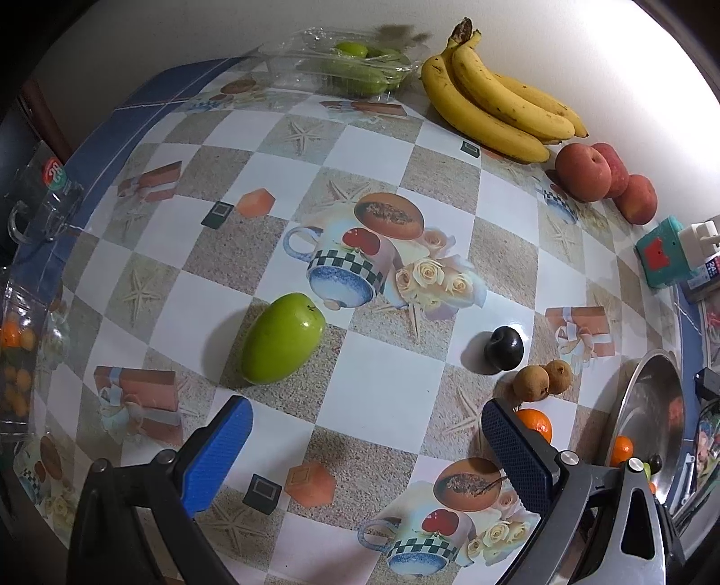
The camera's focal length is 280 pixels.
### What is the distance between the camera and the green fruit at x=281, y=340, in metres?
0.134 m.

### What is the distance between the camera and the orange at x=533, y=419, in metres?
0.138 m.

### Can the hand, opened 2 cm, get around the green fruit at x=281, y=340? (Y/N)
N.

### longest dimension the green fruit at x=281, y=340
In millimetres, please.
55 mm.

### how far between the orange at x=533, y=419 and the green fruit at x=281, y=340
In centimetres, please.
15.5 cm.

